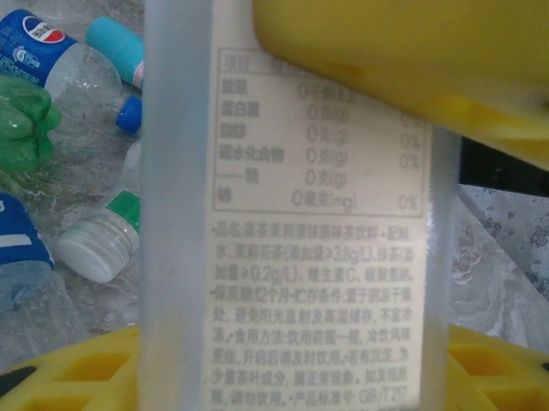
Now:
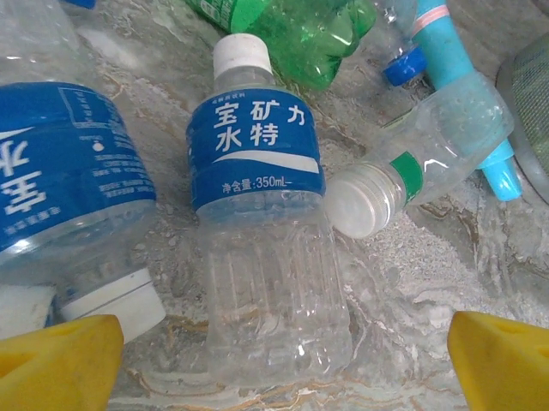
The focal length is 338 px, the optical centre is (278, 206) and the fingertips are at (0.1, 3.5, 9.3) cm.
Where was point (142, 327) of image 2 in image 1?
out of view
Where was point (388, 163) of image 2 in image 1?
[105, 208]
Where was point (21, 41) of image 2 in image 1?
out of view
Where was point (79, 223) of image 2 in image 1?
out of view
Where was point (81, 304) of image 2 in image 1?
out of view
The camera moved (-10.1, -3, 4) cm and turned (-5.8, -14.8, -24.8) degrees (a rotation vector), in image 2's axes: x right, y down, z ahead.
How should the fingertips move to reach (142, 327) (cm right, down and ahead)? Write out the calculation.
Match in image 1: out of view, so can't triangulate
Depth by eye: about 11.6 cm
Right of the camera = (x - centre x) * depth / focal length = (142 - 278) * 11.6 / 338 = -4.7 cm
Down from the camera = (y - centre y) * depth / focal length = (327 - 206) * 11.6 / 338 = 4.2 cm
From the fingertips = (right, down, depth) - fingertips = (-4.7, 4.2, 11.6) - (0.1, 3.5, 9.3) = (-4.8, 0.7, 2.3) cm
If I closed now, would that point be between the fingertips? no
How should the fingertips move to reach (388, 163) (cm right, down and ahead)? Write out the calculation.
Match in image 1: (105, 208)
Lens distortion: small
With the camera's turn undone = (105, 208) rotated by (5.8, 14.8, 24.8) degrees = (221, 126)
Parallax in x = 221 - 388 = -167 px
Pixels from centre = 221 - 278 = -57 px
Depth = (focal length * move right - pixels from centre * move ahead) / parallax = (338 * (-10.1) - (-57) * 4) / (-167) = (-3413.8 - (-228)) / (-167) = -3185.8 / (-167) = 19.1 cm
Right of the camera = (x - centre x) * depth / focal length = (388 - 278) * 19.1 / 338 = 6.2 cm
Down from the camera = (y - centre y) * depth / focal length = (163 - 206) * 19.1 / 338 = -2.4 cm
From the fingertips = (right, down, depth) - fingertips = (6.2, -2.4, 19.1) - (0.1, 3.5, 9.3) = (6.1, -5.9, 9.8) cm
If I closed now, would that point be between the fingertips? no
